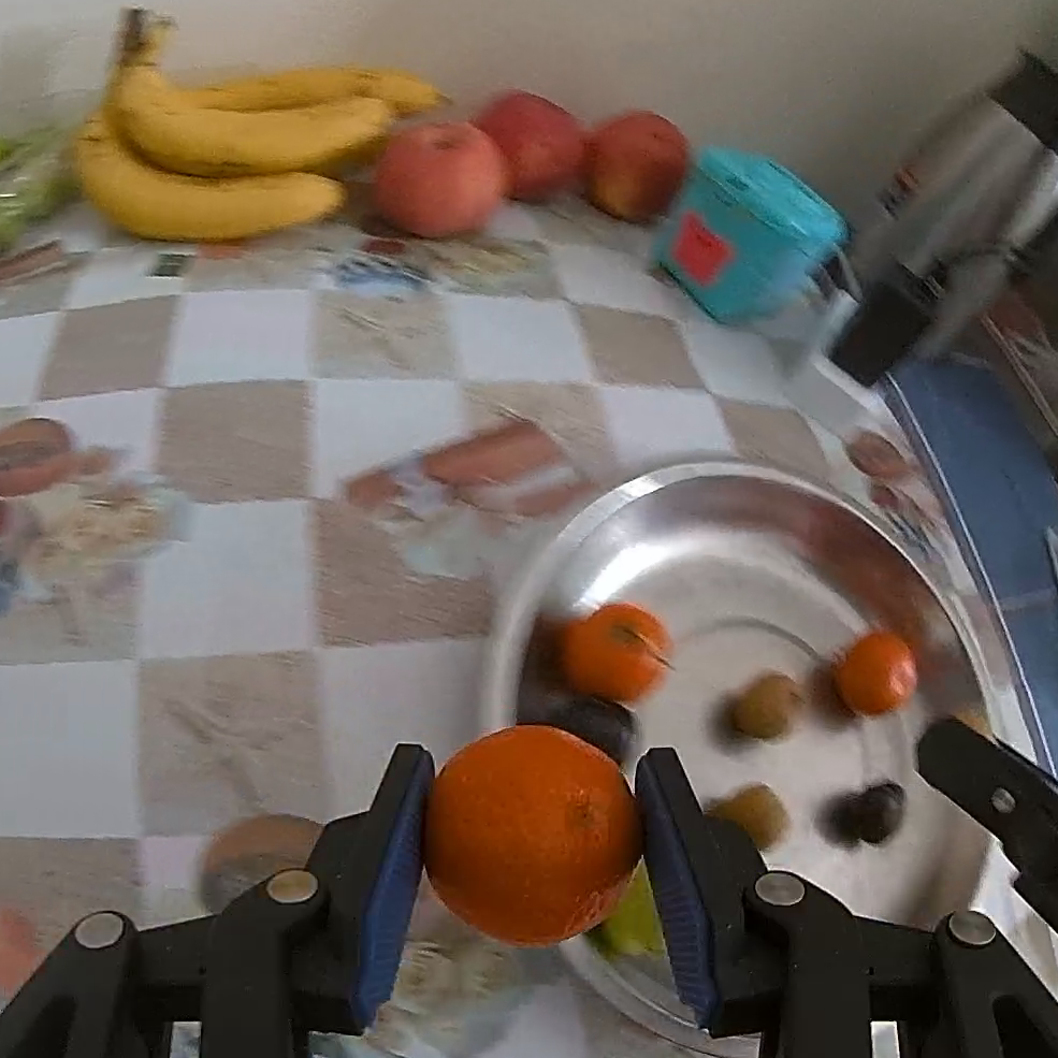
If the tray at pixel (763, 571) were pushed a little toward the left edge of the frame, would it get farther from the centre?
no
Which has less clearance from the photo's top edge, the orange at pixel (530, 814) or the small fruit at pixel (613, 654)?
the small fruit
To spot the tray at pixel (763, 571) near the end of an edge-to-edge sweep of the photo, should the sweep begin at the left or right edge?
left
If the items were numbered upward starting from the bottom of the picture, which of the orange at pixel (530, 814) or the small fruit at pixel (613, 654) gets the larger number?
the small fruit
